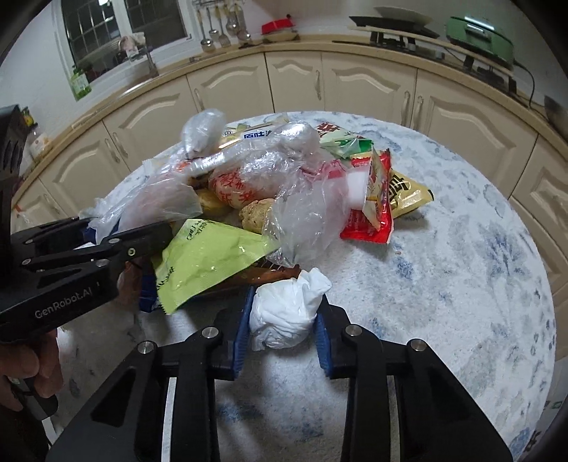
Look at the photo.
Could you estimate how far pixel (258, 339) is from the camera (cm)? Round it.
Depth: 10 centimetres.
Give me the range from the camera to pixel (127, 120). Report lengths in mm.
Estimated at 688 millimetres.
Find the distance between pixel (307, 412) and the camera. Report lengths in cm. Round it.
About 8 centimetres from the camera.
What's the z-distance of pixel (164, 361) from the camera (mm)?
The depth is 63 millimetres.
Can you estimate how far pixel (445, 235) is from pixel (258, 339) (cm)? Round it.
About 15 centimetres apart.
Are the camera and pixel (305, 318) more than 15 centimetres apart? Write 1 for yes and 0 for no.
0
